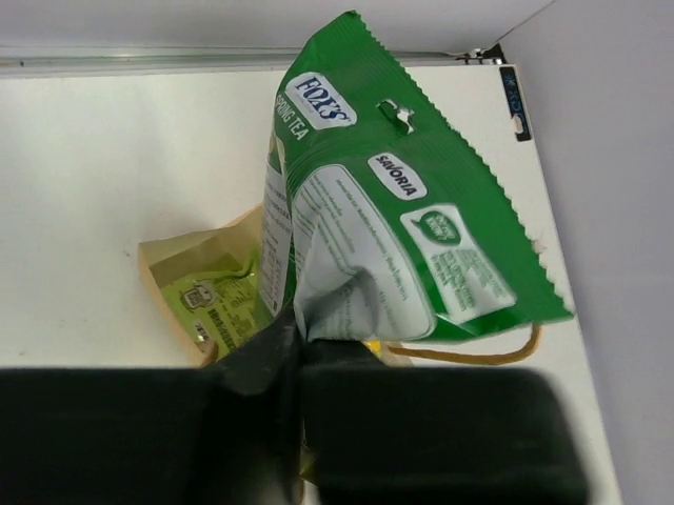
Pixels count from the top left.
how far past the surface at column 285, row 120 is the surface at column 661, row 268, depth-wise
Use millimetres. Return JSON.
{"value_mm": 371}
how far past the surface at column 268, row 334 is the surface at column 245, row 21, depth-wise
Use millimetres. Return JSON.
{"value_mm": 306}
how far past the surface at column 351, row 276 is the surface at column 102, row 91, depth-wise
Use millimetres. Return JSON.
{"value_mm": 257}
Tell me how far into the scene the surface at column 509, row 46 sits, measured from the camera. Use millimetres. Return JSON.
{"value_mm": 606}
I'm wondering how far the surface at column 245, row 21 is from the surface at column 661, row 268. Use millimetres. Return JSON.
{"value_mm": 564}
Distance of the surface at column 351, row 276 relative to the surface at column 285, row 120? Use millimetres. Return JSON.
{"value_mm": 66}
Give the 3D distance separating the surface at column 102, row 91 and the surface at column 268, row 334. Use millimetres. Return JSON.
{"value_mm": 351}
